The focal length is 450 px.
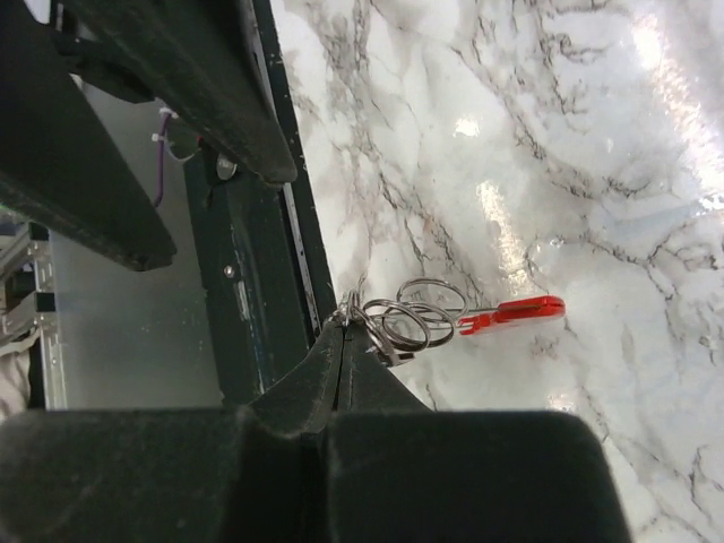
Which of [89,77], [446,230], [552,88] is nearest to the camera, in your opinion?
[552,88]

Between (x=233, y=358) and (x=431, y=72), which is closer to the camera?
(x=431, y=72)

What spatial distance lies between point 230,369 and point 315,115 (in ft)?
0.790

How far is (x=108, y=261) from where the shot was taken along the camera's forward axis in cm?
57.3

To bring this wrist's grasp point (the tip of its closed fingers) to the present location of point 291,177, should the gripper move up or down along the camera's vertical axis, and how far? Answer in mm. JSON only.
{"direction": "up", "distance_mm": 40}

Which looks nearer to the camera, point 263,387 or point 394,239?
point 394,239

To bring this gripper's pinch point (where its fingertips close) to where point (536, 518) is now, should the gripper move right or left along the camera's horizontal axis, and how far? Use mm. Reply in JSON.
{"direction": "right", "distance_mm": 17}

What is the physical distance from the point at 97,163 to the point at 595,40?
25.2 cm

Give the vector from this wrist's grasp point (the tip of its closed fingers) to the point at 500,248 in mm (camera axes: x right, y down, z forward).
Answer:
(87, -35, 118)

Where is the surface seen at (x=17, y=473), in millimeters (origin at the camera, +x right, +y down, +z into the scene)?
(-25, 14, 31)

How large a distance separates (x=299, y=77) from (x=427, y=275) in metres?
0.208

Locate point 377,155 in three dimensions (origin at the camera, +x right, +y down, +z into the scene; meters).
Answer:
(0.009, -0.086, 0.323)

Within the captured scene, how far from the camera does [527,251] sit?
25.7cm

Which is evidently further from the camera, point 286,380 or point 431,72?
point 431,72

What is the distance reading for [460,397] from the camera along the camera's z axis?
28.0 cm

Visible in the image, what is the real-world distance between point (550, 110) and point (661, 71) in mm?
54

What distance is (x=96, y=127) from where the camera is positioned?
0.106 meters

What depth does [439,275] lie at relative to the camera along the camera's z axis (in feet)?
0.954

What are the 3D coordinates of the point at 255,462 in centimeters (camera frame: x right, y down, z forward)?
(-1.1, 1.8, 4.2)

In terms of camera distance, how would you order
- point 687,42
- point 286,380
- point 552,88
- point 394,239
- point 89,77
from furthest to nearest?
1. point 89,77
2. point 394,239
3. point 552,88
4. point 687,42
5. point 286,380

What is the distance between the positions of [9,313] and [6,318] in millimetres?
17

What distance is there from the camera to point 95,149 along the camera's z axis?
10.2cm

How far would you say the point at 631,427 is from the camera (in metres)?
0.224

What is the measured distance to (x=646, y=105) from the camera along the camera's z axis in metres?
0.222

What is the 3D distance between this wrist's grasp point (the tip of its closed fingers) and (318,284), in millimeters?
213

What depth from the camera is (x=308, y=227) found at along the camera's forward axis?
366 millimetres

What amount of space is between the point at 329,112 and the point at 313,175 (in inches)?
2.01
